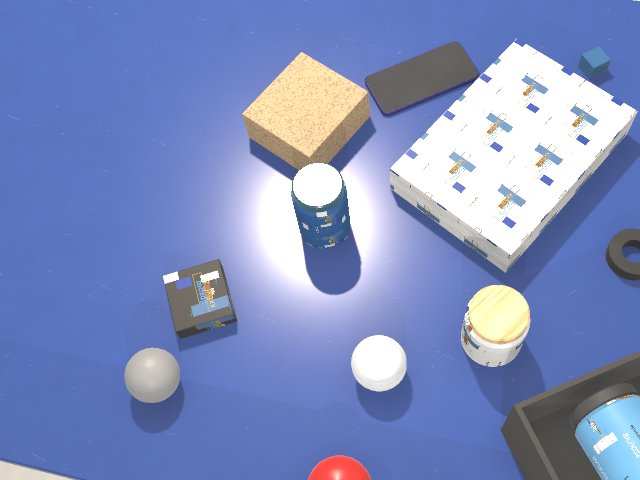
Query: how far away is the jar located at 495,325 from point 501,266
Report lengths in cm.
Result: 14.3
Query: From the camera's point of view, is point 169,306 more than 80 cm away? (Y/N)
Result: Y
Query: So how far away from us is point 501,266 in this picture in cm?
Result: 102.9
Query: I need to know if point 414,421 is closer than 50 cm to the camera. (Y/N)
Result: N
